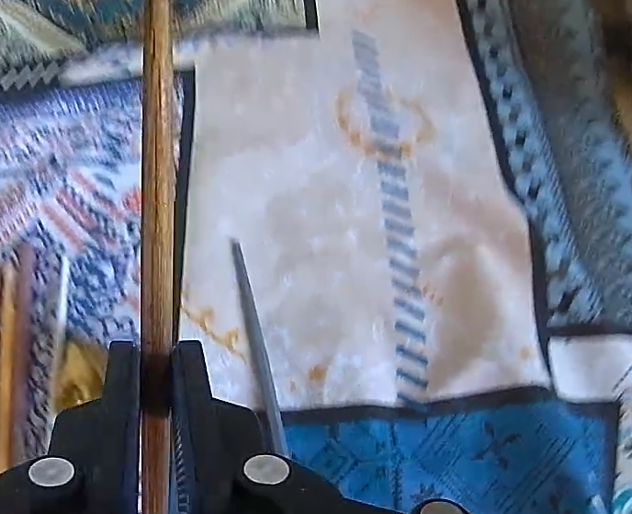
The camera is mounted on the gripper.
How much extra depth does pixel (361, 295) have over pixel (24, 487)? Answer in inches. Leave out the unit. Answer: 6.6
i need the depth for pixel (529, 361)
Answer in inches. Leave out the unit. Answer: 8.2
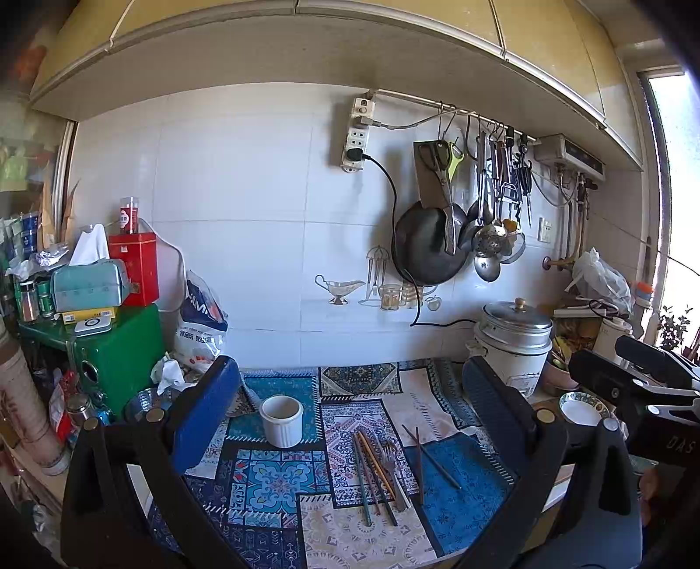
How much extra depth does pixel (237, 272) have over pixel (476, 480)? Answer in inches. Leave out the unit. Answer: 10.0
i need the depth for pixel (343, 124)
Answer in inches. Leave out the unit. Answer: 23.6
